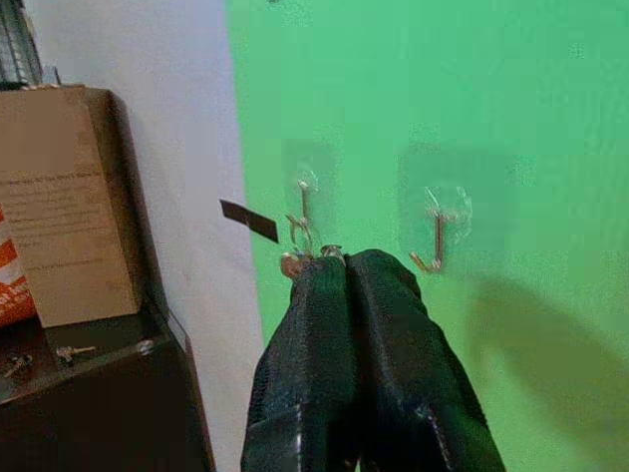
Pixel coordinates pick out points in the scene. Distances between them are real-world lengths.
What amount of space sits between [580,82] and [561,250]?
49 mm

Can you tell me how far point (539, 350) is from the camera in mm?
137

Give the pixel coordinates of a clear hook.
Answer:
(305,207)

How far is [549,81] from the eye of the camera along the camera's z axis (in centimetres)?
11.4

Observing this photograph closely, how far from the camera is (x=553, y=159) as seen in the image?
0.12 meters

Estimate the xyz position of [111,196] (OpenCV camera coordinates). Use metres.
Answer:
(-0.331, -0.065, 0.647)

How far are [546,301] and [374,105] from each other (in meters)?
0.10

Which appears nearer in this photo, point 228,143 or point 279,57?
point 279,57

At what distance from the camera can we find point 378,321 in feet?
0.22

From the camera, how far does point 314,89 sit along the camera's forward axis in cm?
20.6

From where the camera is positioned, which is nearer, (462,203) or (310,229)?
(462,203)

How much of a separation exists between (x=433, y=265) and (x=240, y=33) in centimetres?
19.6

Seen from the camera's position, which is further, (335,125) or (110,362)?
(110,362)

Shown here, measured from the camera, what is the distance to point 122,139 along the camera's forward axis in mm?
707

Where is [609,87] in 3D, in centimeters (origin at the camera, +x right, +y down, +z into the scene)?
(7.6, -3.8, 10.3)

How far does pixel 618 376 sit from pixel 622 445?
0.02 m

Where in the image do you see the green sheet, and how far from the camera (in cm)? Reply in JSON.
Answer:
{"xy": [512, 114], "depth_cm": 12.5}

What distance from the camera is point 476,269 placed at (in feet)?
0.49

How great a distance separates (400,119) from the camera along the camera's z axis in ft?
0.54
